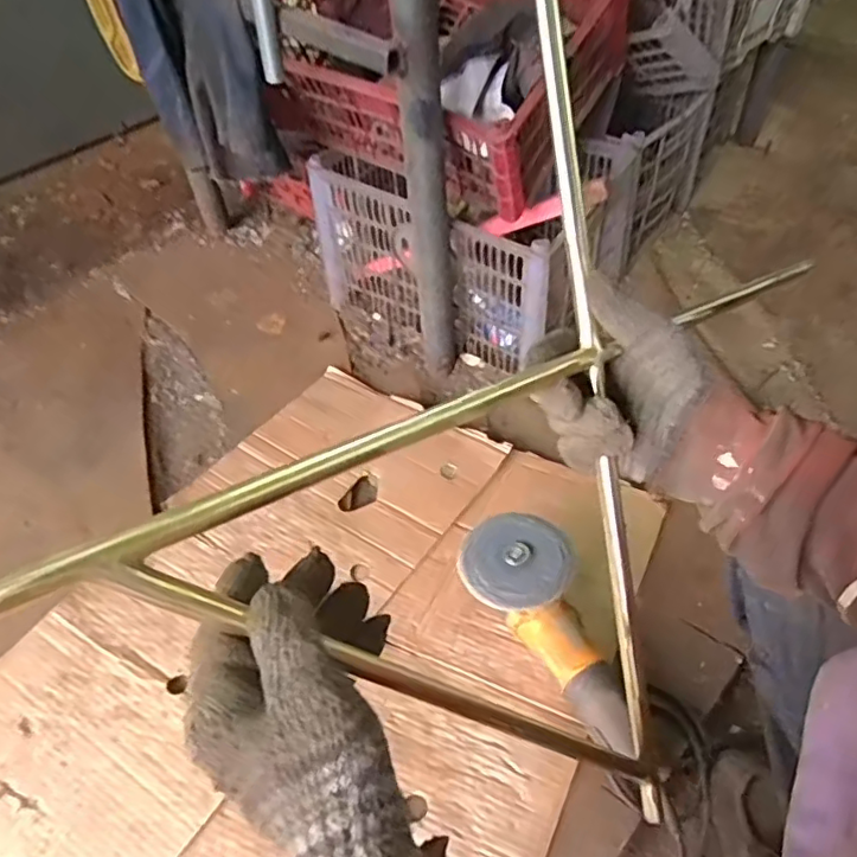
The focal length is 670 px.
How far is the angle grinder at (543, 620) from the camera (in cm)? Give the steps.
Opposite edges: (462, 545), (635, 752)
Actual size ≈ 29.3 cm
Size in pixels = √((635 - 462)² + (752 - 545)²) = 270 px
Distance from the camera = focal length · actual size / size in pixels = 670 · 29.3 / 270 = 72.7 cm
